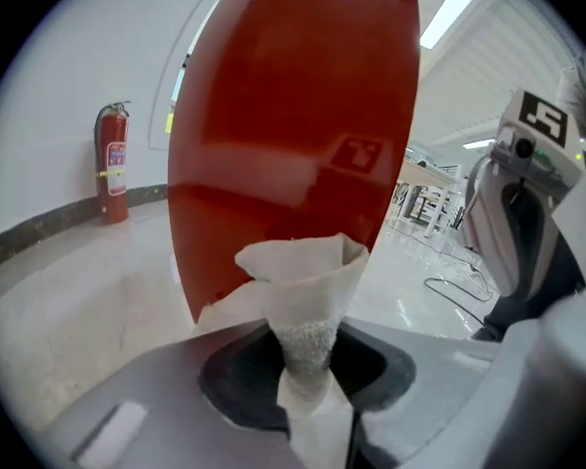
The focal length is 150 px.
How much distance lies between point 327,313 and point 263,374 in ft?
0.17

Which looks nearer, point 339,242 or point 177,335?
point 339,242

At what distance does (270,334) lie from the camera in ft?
0.23

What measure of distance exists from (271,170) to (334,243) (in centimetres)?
5.8

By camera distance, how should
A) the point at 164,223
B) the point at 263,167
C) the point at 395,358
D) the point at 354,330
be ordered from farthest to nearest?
1. the point at 164,223
2. the point at 263,167
3. the point at 354,330
4. the point at 395,358

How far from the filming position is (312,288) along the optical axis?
69 millimetres

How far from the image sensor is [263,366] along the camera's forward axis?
0.07m

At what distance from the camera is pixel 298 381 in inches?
2.86

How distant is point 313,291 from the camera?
69 millimetres

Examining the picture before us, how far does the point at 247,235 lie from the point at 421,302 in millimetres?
515

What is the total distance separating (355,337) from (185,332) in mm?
241

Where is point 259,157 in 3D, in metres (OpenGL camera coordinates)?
(-0.021, 0.048, -0.088)

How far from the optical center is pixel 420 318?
10.70 inches

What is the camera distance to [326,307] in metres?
0.07

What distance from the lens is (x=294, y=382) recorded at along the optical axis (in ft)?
0.24

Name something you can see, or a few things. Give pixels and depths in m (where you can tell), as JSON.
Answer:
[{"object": "red panel", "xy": [292, 135]}, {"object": "cloth", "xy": [306, 283], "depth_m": 0.070}]

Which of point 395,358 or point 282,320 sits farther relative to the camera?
point 282,320

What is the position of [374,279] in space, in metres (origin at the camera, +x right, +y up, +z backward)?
(0.250, -0.139, -0.413)
